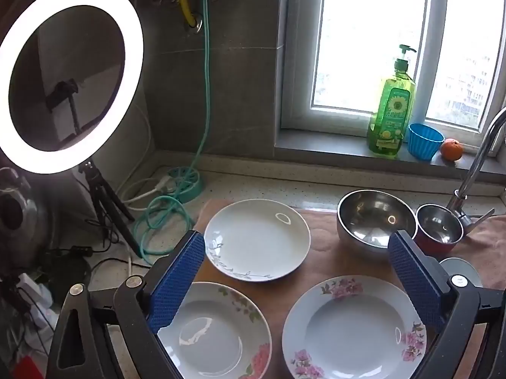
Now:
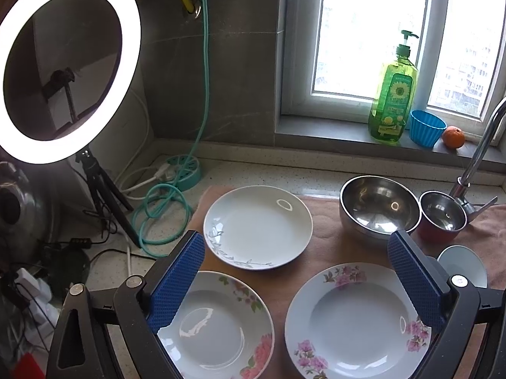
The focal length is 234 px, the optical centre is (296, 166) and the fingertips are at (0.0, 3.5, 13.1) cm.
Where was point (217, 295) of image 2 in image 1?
[216, 305]
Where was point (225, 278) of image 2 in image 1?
[224, 289]
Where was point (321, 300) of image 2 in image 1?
[318, 311]
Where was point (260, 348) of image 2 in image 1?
[258, 357]
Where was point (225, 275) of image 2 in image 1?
[224, 286]
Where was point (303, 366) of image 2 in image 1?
[299, 374]
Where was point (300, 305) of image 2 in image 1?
[297, 316]
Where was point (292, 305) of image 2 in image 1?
[290, 315]
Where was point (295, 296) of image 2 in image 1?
[293, 307]
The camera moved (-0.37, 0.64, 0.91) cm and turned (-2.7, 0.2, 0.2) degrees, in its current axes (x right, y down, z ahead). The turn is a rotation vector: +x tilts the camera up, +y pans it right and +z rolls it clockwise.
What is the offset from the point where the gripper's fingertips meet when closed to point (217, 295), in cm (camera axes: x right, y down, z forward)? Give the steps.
Match in image 1: (216, 305)
Lens distortion: too large to triangulate
Depth ≈ 27.6 cm
Right of the camera ≈ -10.9 cm
Down from the camera ≈ 17.9 cm
Offset = (right, down, depth) - fingertips = (-10.9, 17.9, 27.6) - (0.0, 3.5, 13.1) = (-10.9, 14.4, 14.5) cm
Between the fingers? no
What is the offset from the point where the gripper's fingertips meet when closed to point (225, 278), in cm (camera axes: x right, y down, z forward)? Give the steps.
Match in image 1: (224, 289)
Lens distortion: too large to triangulate
Depth ≈ 28.5 cm
Right of the camera ≈ -9.8 cm
Down from the camera ≈ 15.3 cm
Offset = (right, down, depth) - fingertips = (-9.8, 15.3, 28.5) - (0.0, 3.5, 13.1) = (-9.8, 11.8, 15.4) cm
Between the fingers? no
